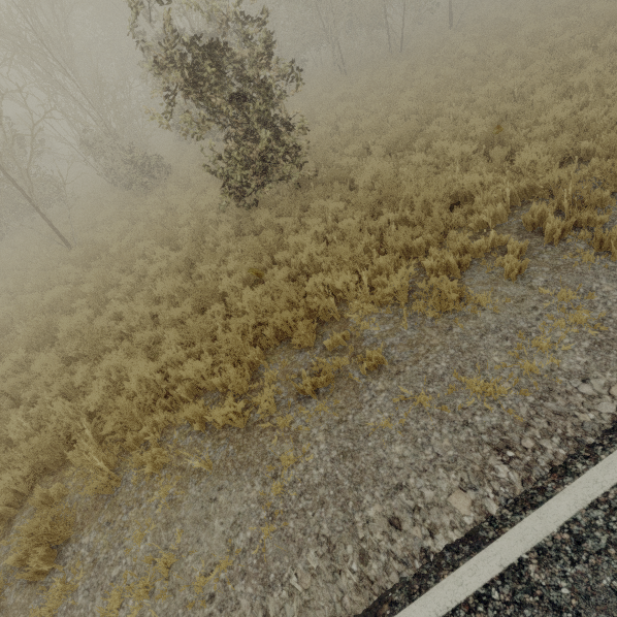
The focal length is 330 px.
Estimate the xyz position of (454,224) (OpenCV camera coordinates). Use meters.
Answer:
(2.81, -1.62, 6.44)

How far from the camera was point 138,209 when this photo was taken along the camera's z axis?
1274cm

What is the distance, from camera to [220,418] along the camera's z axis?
4135 mm

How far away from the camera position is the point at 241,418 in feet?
14.3

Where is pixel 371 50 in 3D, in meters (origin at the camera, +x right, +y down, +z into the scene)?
(4.12, -16.81, 21.89)

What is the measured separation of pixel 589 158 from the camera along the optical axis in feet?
21.7

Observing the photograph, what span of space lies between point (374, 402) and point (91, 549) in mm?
3845

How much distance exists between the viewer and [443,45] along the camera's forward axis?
1625cm

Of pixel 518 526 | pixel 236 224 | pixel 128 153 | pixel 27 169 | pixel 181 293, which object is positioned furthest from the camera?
pixel 128 153

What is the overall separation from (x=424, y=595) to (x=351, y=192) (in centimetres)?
809

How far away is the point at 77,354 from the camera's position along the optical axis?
7320mm

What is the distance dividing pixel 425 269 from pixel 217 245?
5.74 meters

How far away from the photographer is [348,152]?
409 inches

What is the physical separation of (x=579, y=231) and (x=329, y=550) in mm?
5681

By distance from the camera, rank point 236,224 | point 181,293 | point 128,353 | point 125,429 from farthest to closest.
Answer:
point 236,224 → point 181,293 → point 128,353 → point 125,429

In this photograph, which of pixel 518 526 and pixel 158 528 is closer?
pixel 518 526

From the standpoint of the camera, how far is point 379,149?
976 centimetres

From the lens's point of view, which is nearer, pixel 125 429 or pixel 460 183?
pixel 125 429

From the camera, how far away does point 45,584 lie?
3740mm

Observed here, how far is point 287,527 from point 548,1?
24608mm

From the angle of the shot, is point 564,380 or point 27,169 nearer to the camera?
point 564,380

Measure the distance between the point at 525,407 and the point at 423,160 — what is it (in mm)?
7253

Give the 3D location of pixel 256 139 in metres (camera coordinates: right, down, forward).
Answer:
(-1.27, -4.09, 8.09)
